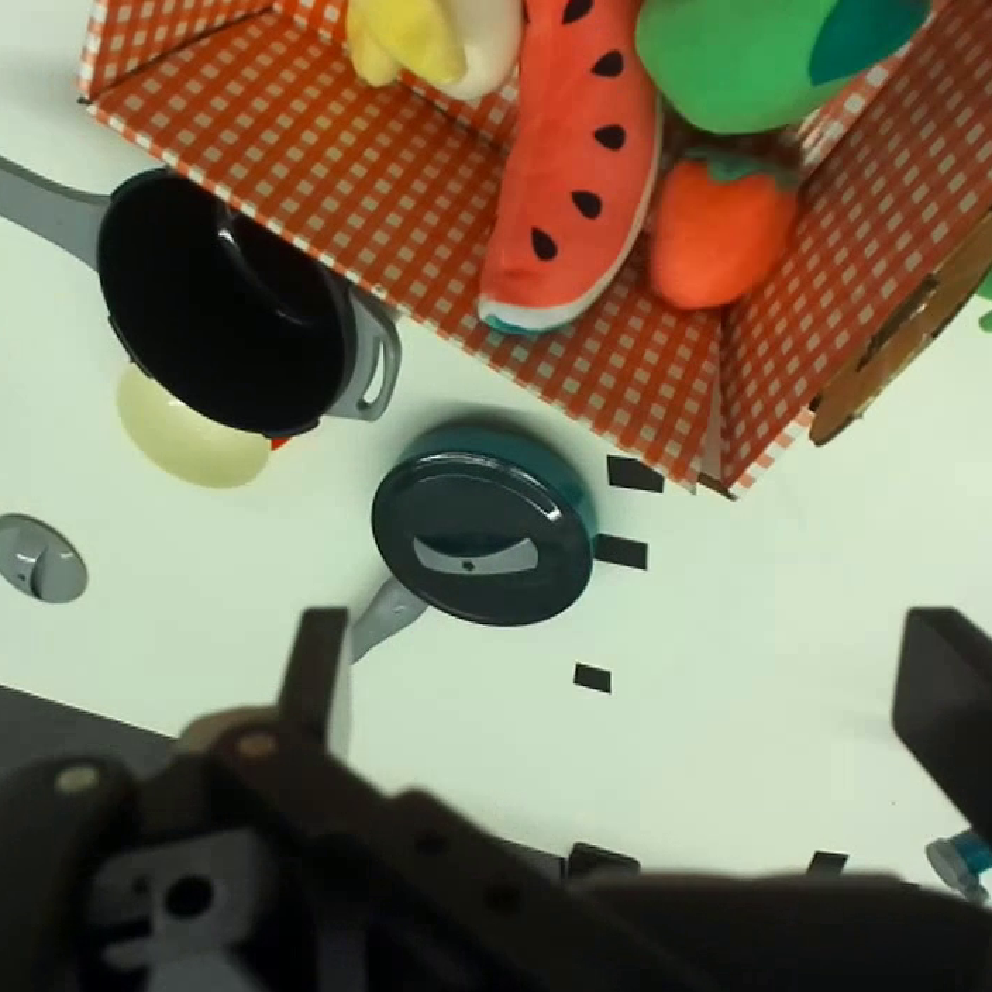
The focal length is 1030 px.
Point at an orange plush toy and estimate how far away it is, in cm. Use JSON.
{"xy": [722, 231], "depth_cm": 35.9}
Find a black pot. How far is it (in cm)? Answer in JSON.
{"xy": [224, 302], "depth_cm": 47.2}
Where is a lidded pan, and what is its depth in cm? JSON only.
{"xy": [484, 526], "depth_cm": 50.2}
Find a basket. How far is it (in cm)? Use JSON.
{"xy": [414, 213], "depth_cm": 38.5}
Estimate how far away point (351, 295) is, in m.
0.389
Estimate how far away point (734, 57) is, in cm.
30.3
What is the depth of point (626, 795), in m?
0.656
